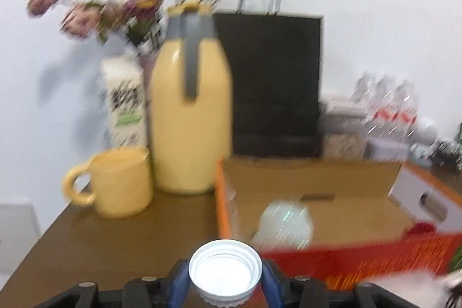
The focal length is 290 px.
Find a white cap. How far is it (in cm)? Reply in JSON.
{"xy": [225, 267], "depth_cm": 13.9}
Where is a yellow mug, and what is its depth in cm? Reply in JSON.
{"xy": [120, 173], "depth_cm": 38.0}
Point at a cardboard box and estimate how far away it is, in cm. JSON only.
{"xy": [364, 206], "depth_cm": 43.4}
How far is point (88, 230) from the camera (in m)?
0.368
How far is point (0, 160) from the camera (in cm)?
70.2
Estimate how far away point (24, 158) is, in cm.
70.5
